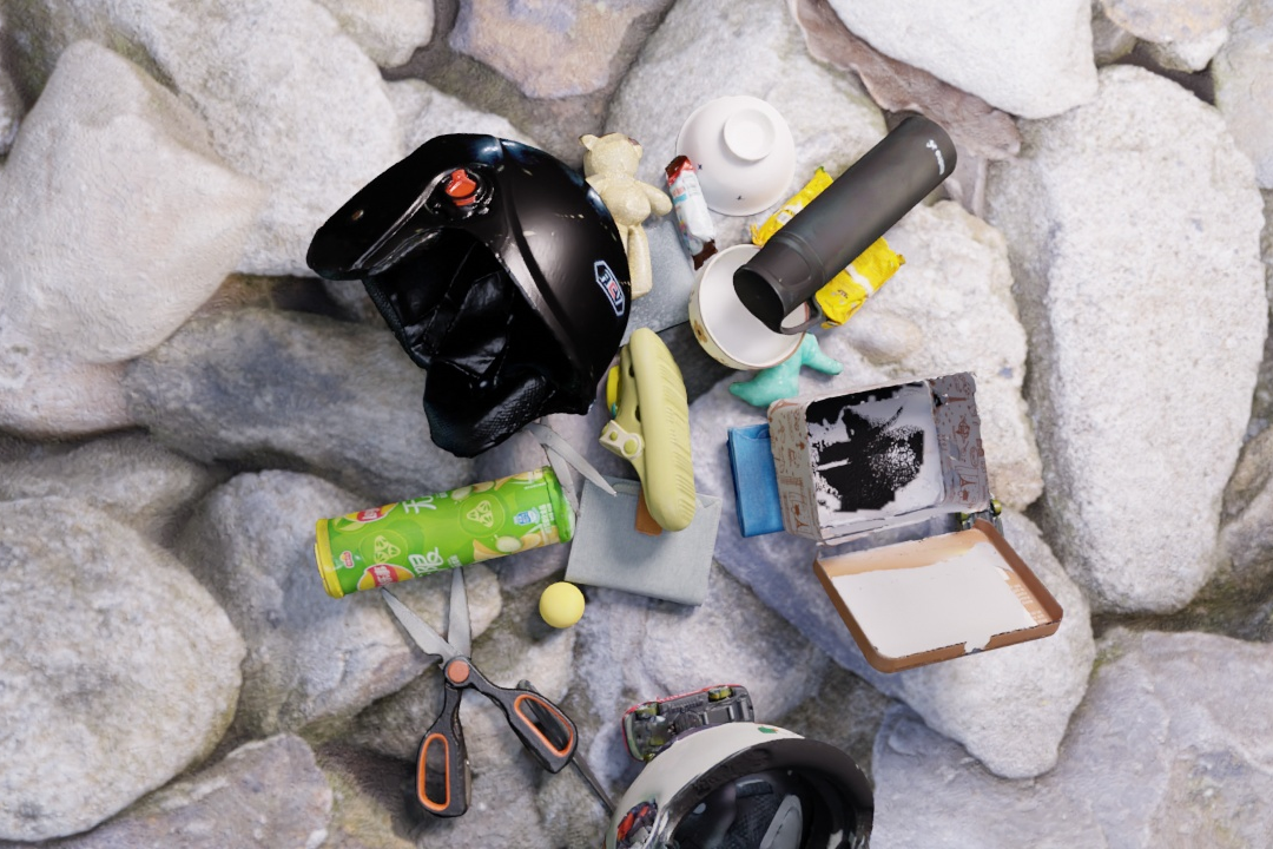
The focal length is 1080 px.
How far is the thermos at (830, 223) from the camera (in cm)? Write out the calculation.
Edges: (939, 125), (752, 315)
Real size across the line of sight ≈ 24.0 cm
Size in pixels = √((939 - 752)² + (315 - 125)²) = 267 px
Depth = focal length · real size / size in pixels = 1080 · 24.0 / 267 = 97.1 cm
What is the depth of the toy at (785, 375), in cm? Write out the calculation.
Edges: (731, 393), (816, 337)
Real size across the line of sight ≈ 9.6 cm
Size in pixels = √((816 - 731)² + (393 - 337)²) = 102 px
Depth = focal length · real size / size in pixels = 1080 · 9.6 / 102 = 101.6 cm
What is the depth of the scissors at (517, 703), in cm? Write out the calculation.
Edges: (384, 587), (446, 817)
Real size across the line of sight ≈ 21.2 cm
Size in pixels = √((446 - 384)² + (817 - 587)²) = 238 px
Depth = focal length · real size / size in pixels = 1080 · 21.2 / 238 = 96.2 cm
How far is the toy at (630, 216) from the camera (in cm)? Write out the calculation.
Edges: (588, 133), (650, 290)
Real size across the line of sight ≈ 15.4 cm
Size in pixels = √((650 - 588)² + (290 - 133)²) = 169 px
Depth = focal length · real size / size in pixels = 1080 · 15.4 / 169 = 98.4 cm
